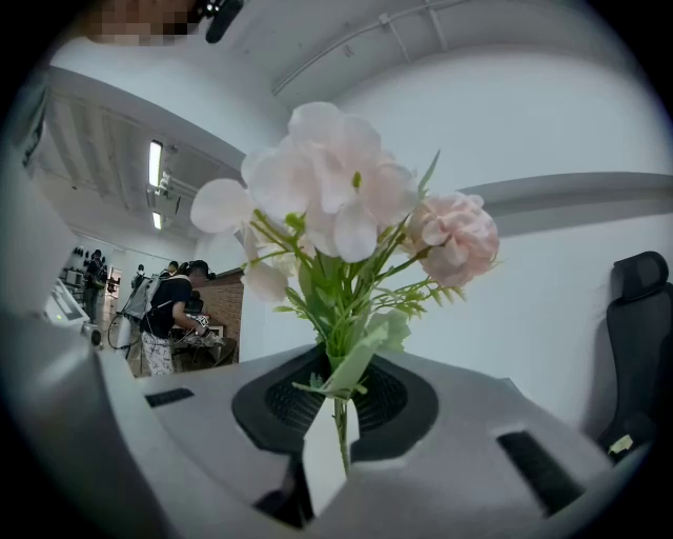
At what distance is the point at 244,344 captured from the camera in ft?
3.293

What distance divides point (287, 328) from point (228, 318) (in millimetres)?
1308

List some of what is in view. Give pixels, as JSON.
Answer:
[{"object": "flowers", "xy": [347, 206]}]

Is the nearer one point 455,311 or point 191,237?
point 455,311

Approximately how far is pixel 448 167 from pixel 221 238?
115.83 inches

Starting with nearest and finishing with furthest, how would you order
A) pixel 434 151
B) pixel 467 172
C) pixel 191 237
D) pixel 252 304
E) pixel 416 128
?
1. pixel 467 172
2. pixel 434 151
3. pixel 416 128
4. pixel 252 304
5. pixel 191 237

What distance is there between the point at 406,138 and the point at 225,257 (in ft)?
7.484

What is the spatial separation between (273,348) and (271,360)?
39.12 inches

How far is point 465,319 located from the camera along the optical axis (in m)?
0.493

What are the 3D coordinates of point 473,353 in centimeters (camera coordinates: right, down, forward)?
(50.9, 32.6, 44.1)

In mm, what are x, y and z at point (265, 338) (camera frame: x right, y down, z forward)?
(-435, 436, 862)

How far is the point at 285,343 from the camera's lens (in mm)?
944

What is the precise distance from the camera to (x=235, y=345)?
50.09 inches

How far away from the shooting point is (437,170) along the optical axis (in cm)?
52.0

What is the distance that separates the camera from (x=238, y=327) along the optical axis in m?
1.507

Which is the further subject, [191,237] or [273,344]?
[191,237]

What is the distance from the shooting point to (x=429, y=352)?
53.9 cm

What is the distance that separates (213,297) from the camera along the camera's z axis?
2219 mm
